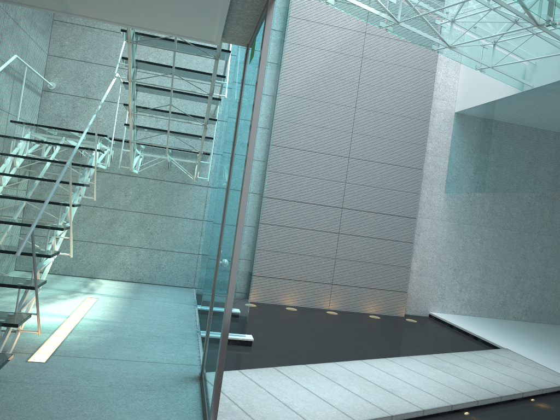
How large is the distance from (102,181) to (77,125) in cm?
69

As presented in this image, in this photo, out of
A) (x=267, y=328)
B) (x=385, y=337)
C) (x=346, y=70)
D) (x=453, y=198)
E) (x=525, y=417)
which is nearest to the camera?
(x=525, y=417)

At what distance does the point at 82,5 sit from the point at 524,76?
14.6ft

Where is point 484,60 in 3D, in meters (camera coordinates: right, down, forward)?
(1.99, -1.29, 4.72)

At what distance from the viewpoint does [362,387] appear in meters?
3.13

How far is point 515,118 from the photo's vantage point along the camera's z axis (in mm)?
5183

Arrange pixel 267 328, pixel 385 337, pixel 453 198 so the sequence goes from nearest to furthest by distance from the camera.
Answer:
1. pixel 267 328
2. pixel 385 337
3. pixel 453 198

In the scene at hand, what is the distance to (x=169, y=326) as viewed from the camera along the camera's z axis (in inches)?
156

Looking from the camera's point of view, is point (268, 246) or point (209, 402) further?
point (268, 246)

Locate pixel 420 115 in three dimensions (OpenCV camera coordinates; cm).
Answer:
(178, -99, 612)

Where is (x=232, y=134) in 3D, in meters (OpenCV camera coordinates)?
(-0.32, -0.40, 3.27)

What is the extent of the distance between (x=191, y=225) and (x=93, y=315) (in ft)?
6.27

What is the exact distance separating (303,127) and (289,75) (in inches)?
25.0

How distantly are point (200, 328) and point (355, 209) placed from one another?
9.59 ft

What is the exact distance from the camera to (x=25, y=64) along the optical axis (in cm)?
451

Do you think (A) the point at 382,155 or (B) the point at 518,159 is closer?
(B) the point at 518,159

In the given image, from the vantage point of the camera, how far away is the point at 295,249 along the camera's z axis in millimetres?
5799

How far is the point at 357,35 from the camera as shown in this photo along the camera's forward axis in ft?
19.6

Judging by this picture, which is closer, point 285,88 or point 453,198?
point 285,88

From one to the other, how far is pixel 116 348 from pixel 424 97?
469cm

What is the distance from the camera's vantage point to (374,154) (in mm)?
6000

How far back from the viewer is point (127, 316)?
13.4 feet

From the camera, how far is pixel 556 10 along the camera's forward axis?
351 centimetres
